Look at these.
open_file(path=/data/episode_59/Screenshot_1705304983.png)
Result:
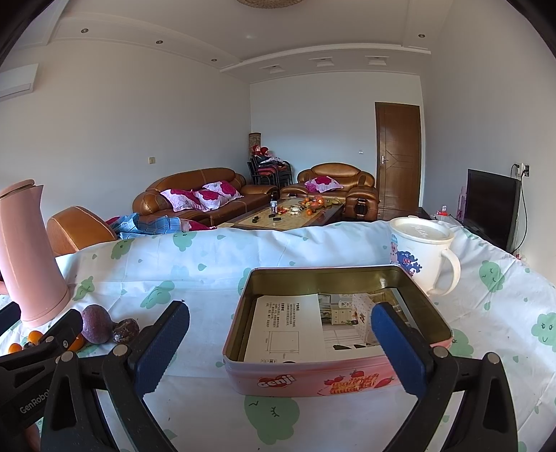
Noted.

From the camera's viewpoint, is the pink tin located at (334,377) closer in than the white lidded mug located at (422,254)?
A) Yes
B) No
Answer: A)
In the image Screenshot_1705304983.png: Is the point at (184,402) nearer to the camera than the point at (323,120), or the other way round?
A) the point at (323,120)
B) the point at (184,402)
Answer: B)
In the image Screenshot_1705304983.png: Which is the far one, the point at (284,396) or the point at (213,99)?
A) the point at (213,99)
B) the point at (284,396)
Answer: A)
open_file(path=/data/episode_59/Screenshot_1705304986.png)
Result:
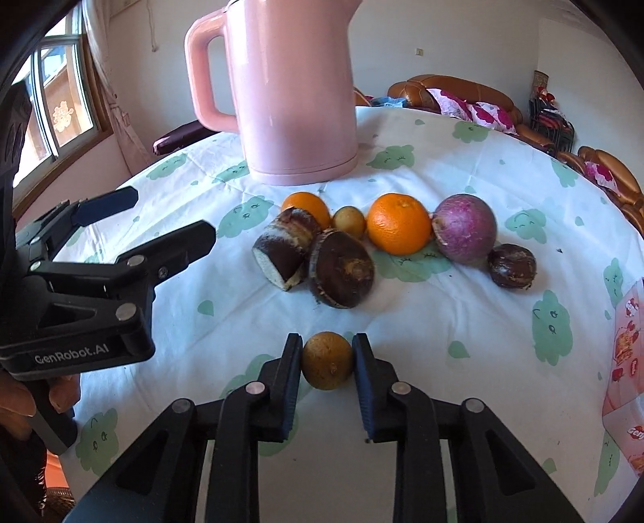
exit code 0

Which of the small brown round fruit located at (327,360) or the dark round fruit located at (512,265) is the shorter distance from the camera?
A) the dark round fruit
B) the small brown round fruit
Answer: B)
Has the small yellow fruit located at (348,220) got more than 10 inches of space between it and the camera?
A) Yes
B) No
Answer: B)
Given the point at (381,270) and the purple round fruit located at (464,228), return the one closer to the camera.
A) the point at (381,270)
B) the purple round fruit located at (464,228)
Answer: B)
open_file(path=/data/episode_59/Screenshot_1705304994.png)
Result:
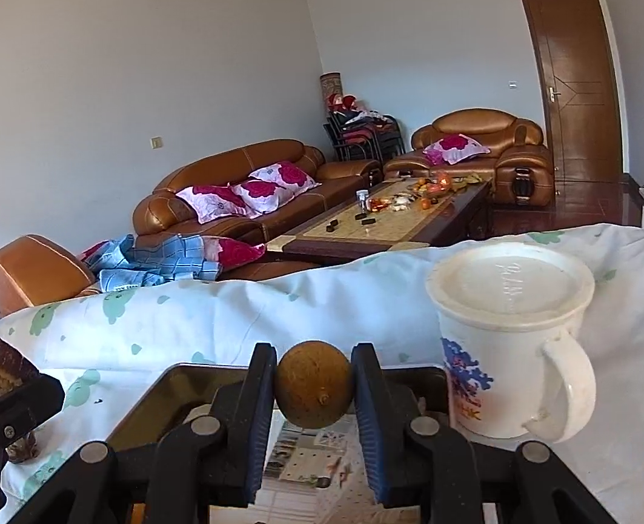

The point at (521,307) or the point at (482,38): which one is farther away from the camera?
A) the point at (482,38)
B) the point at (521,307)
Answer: A)
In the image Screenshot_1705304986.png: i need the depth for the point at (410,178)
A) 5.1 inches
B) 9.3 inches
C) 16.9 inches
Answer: B)
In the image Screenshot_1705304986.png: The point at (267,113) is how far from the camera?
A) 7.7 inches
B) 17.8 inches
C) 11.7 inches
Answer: A)
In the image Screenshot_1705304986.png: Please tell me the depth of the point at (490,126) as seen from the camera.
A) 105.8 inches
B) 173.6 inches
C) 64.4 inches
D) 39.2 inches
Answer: C)
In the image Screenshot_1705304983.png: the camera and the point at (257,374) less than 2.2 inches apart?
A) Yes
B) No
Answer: B)
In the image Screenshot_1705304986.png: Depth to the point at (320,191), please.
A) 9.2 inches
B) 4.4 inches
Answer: A)
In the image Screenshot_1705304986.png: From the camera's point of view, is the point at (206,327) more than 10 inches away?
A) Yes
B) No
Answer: B)
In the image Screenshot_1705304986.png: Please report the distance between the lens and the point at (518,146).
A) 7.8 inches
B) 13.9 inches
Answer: A)
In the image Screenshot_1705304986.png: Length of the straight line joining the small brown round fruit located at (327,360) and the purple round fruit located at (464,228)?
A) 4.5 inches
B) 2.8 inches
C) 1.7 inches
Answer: A)
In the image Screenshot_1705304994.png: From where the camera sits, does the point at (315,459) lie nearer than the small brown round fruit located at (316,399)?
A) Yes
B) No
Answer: B)
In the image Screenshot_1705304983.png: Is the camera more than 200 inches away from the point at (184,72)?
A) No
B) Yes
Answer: A)
